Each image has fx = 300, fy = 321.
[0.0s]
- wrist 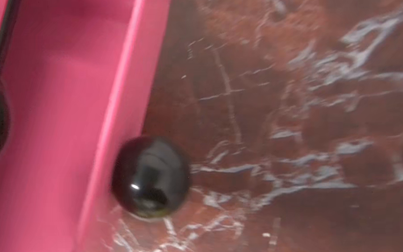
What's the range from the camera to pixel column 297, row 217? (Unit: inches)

8.2 inches

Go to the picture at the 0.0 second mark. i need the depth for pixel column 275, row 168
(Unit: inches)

8.3 inches

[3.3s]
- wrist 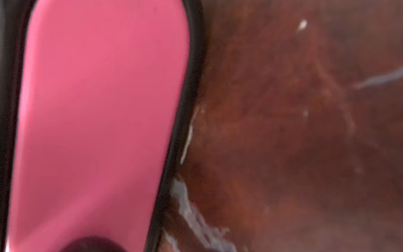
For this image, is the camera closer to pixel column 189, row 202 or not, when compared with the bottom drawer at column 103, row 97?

no

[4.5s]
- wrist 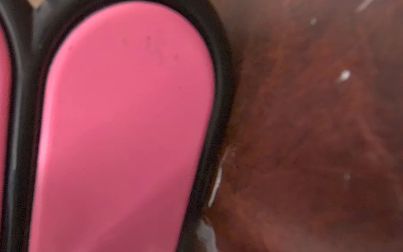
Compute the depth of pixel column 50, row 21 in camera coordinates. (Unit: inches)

2.6 inches

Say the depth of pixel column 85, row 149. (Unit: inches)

3.0 inches

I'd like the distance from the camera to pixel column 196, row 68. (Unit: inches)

3.4 inches

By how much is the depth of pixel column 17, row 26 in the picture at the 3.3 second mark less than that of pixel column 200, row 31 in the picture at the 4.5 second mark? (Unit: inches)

0.9 inches

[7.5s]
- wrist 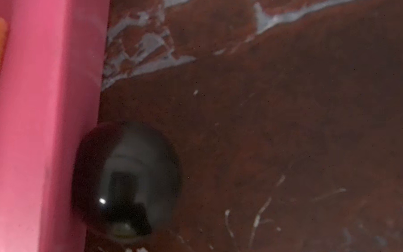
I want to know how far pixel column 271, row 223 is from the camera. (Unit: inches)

4.5 inches

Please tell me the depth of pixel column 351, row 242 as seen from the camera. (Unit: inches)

4.7 inches

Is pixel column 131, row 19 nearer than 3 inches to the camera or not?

no

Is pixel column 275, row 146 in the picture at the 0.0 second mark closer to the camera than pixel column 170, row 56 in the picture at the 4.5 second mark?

no

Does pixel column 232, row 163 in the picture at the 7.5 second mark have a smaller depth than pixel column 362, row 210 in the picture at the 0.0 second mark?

yes

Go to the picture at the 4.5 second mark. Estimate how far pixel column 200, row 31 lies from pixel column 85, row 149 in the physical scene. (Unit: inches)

1.7 inches

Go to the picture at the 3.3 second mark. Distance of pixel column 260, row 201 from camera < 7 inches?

yes

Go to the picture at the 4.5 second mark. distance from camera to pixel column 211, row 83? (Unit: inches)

3.5 inches

